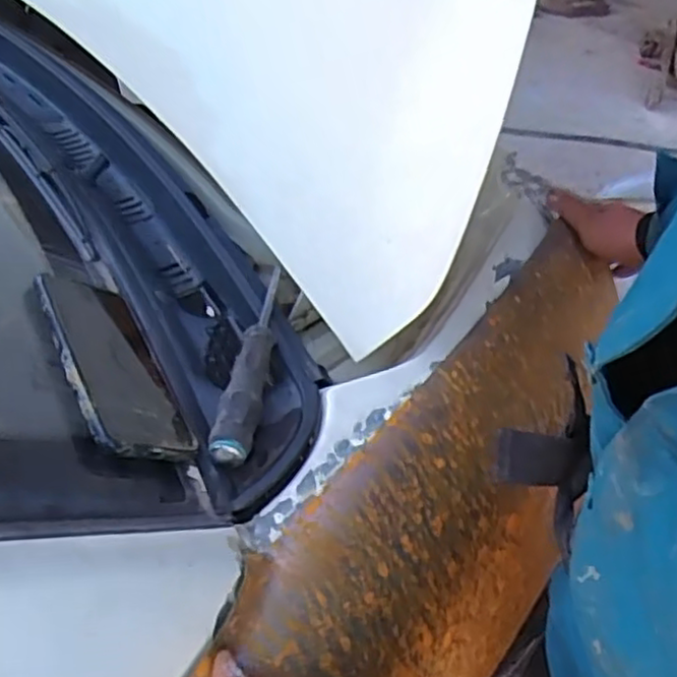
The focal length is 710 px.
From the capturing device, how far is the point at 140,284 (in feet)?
1.942

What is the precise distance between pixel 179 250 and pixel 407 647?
391mm

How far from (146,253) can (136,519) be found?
1.064ft

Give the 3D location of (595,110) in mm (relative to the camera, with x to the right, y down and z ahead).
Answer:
(822, -731, 2282)

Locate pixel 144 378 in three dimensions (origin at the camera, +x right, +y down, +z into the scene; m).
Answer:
(-0.134, 0.028, 0.493)

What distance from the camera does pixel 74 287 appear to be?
52.3 cm

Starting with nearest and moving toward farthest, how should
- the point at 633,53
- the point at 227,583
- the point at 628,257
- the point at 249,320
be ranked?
the point at 227,583 < the point at 249,320 < the point at 628,257 < the point at 633,53

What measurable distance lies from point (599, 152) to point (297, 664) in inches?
81.00

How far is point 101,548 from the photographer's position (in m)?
0.358

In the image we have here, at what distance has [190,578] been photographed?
15.64 inches

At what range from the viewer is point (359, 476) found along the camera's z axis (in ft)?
1.594

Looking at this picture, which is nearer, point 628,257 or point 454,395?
point 454,395

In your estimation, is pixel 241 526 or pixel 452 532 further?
pixel 452 532

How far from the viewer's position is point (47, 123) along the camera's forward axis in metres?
0.786

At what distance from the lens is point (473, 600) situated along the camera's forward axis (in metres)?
0.572

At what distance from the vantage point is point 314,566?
0.448 m

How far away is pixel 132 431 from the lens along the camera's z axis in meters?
0.438

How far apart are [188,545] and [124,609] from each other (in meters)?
0.058

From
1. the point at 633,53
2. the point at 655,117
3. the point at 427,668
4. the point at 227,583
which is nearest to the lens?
the point at 227,583

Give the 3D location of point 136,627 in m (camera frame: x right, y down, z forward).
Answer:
(-0.103, 0.147, 0.363)

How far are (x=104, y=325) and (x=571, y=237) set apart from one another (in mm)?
477

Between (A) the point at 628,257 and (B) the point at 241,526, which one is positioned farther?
(A) the point at 628,257

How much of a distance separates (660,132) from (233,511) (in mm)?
2135
